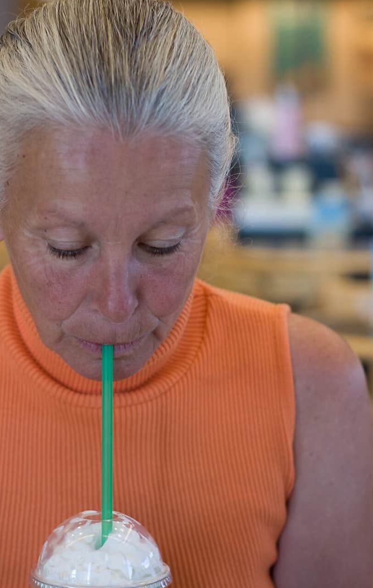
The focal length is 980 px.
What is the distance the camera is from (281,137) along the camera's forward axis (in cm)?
626

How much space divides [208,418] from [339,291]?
2402 millimetres

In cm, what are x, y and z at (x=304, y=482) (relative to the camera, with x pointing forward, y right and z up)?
(108, 13, -21)

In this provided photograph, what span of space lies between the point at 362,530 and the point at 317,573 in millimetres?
71

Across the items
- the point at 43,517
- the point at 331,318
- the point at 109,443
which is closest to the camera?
the point at 109,443

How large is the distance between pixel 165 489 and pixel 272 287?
138 inches

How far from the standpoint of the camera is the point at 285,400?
1.09m

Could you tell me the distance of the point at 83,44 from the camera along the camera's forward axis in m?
0.83

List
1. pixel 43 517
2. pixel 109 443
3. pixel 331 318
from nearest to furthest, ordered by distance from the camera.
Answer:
pixel 109 443
pixel 43 517
pixel 331 318

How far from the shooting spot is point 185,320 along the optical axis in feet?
3.59

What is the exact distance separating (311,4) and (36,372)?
37.1 ft

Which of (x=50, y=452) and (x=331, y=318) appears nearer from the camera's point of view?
(x=50, y=452)

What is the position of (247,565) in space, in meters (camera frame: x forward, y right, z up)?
(1.06, 0.07, -0.29)

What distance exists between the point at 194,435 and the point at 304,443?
0.40ft

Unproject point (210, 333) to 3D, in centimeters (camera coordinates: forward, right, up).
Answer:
(111, 3, -5)

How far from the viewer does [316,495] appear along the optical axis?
1.08m

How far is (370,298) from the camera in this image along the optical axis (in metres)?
3.17

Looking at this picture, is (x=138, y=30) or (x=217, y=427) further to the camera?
(x=217, y=427)

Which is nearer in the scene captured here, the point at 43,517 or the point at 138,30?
the point at 138,30

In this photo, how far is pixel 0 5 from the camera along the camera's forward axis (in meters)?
9.12

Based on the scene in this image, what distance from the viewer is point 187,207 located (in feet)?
2.84

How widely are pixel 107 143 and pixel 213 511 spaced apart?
44cm

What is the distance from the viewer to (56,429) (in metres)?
1.05
